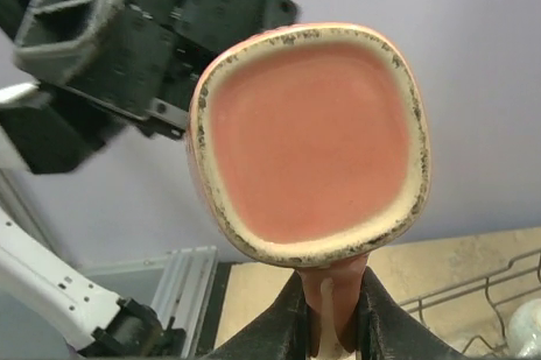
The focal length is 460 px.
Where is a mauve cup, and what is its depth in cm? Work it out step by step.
Pixel: (310, 149)
Opposite edges: (232, 243), (421, 105)
Size in the image = sqrt((421 - 232)^2 + (243 - 105)^2) = 234 px
Physical size: about 4.5 cm
Distance = focal length * physical size / size in the image = 460 * 4.5 / 234 = 8.8 cm
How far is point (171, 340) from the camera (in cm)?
69.2
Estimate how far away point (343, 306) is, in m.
0.115
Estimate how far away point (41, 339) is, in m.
0.728
